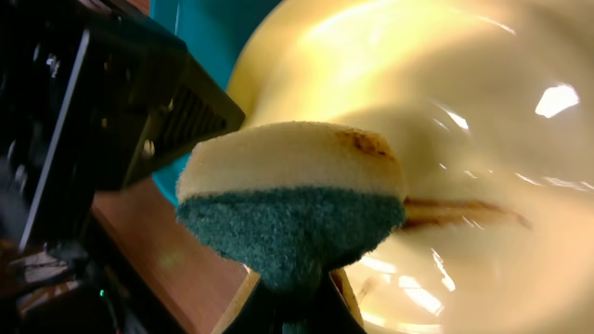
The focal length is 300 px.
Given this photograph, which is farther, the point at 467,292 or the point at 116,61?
the point at 467,292

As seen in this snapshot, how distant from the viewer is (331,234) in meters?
0.070

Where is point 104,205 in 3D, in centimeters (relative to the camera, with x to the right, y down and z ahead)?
(-21.4, 4.5, 33.6)

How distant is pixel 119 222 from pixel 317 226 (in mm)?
323

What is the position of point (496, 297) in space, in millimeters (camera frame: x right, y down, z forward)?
(90, 59, 133)

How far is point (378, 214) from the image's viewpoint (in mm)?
71

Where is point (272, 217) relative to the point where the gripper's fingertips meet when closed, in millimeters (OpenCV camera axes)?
(-5, -23, -29)

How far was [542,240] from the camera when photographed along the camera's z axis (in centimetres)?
12.1

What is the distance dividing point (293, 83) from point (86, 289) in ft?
0.973

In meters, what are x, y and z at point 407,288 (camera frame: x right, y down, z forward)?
(0.058, 0.063, 0.154)

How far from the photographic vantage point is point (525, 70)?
0.374 ft

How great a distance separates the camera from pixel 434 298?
148mm

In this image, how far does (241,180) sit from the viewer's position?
67 millimetres

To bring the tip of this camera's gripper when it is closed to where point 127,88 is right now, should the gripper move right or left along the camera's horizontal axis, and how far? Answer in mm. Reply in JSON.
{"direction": "left", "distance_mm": 39}

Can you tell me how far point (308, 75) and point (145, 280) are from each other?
0.283 metres

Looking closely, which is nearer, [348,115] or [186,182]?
[186,182]

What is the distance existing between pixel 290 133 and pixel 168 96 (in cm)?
4.0

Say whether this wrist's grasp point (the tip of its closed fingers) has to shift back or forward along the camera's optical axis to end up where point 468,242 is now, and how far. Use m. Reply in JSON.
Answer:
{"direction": "forward", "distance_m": 0.041}

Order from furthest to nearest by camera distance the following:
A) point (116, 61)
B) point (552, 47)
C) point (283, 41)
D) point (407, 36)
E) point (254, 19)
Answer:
1. point (254, 19)
2. point (283, 41)
3. point (407, 36)
4. point (552, 47)
5. point (116, 61)

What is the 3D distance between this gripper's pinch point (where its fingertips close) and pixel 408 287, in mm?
88

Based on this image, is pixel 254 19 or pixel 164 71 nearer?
pixel 164 71

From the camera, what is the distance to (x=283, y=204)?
2.59 inches

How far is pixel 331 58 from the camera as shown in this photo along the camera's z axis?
0.495 feet

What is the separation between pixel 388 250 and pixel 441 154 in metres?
0.056

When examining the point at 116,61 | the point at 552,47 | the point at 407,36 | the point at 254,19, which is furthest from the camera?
the point at 254,19

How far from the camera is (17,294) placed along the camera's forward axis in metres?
0.273

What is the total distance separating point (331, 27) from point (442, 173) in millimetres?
87
